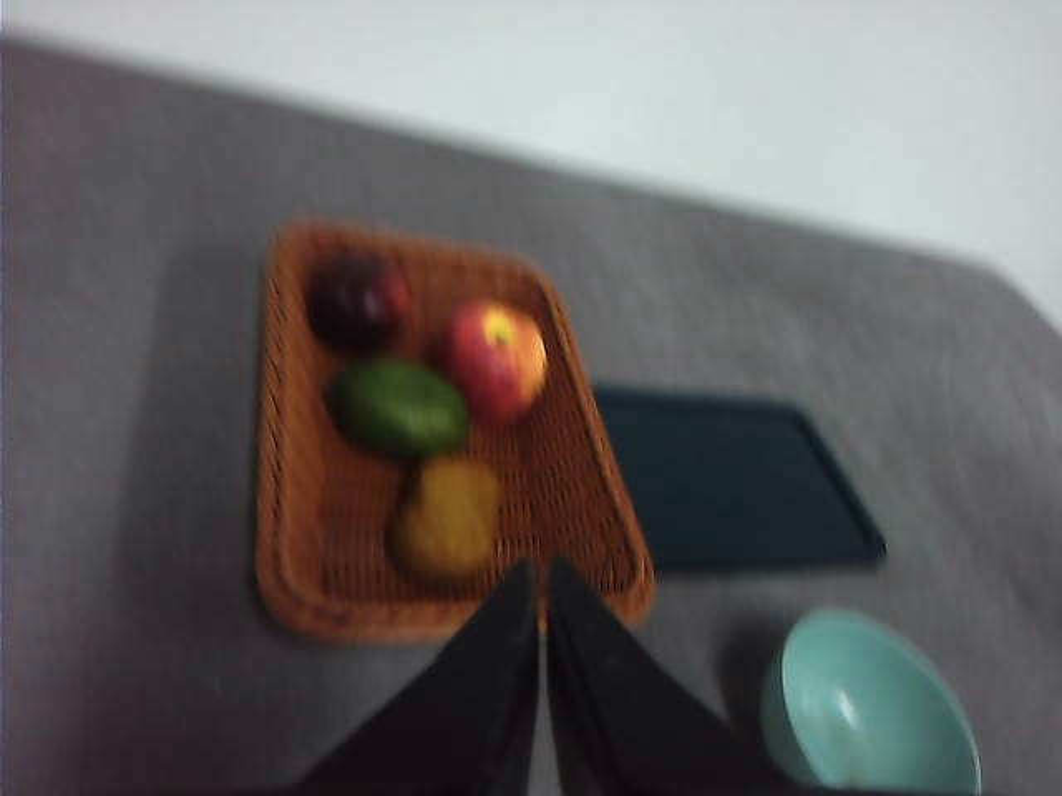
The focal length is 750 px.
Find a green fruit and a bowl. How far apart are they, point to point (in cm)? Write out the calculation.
Green fruit: pixel (399, 407), depth ≈ 41.8 cm
Bowl: pixel (865, 707), depth ≈ 45.1 cm
Difference in the image plane ≈ 32.6 cm
Depth difference = 45.1 - 41.8 = 3.3 cm
Total distance = sqrt(difference in the image plane^2 + depth difference^2) = sqrt(32.6^2 + 3.3^2) = 32.8 cm
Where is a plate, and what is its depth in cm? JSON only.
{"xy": [739, 480], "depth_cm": 57.3}
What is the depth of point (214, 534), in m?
0.389
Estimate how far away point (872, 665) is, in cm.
44.9
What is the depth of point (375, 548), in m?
0.406
